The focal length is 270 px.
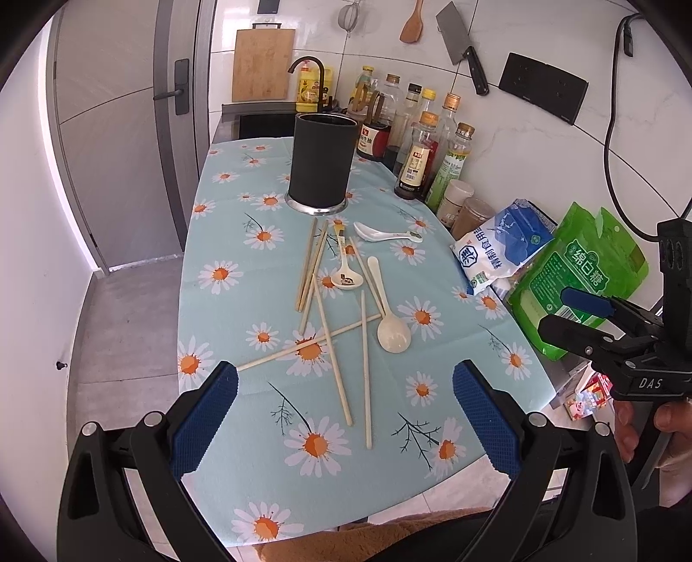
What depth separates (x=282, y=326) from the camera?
0.302 meters

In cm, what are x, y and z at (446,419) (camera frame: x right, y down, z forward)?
(10.9, 14.4, 25.7)

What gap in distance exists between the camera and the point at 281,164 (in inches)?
23.11

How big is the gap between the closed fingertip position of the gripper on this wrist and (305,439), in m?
0.147

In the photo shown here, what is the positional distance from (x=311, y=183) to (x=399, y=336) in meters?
0.288

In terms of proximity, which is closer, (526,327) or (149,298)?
(526,327)

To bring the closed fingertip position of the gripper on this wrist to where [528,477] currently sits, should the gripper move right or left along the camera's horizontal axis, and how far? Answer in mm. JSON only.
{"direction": "right", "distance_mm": 46}

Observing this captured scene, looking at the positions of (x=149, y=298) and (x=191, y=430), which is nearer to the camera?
(x=191, y=430)

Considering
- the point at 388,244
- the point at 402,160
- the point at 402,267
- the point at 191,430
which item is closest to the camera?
the point at 191,430

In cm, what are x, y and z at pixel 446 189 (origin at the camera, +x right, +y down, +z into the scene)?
(19.4, -19.6, 47.5)

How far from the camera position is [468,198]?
0.446 m

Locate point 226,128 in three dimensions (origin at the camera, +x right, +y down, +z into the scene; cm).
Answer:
(-43.8, -58.3, 76.8)

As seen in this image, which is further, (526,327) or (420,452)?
(526,327)

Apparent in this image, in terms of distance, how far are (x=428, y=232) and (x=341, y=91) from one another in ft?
3.124

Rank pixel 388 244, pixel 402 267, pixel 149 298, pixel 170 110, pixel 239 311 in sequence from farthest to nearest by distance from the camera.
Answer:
pixel 149 298 → pixel 170 110 → pixel 388 244 → pixel 402 267 → pixel 239 311

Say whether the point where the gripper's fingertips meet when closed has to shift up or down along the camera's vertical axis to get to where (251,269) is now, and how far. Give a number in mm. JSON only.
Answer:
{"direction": "up", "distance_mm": 62}

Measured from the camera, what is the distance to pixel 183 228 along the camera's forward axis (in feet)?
4.371

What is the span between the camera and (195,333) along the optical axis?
0.892ft

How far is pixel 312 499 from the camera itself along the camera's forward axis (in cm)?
18.4

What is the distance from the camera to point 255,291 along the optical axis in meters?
0.328

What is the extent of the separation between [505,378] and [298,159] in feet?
1.507

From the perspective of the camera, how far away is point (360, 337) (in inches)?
12.27

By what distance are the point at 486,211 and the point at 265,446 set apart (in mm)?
488

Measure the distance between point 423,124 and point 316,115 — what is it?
8.21 inches

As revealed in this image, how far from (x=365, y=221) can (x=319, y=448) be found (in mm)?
378

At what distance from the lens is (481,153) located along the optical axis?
442 mm

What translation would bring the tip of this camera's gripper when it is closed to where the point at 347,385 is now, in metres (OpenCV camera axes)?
(-0.001, 0.066, 0.138)
